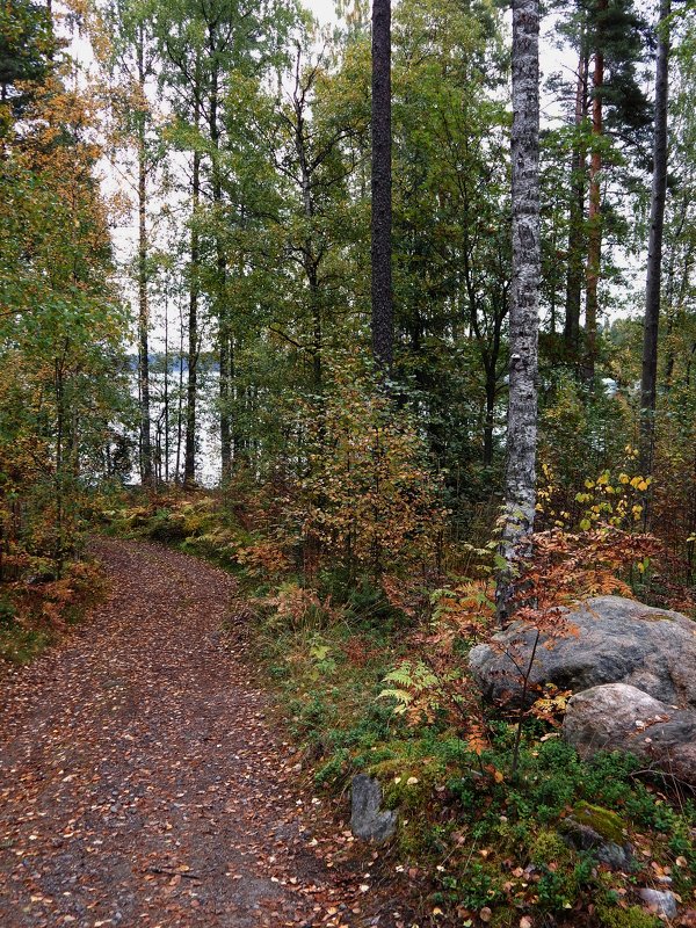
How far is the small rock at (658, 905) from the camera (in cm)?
295.7
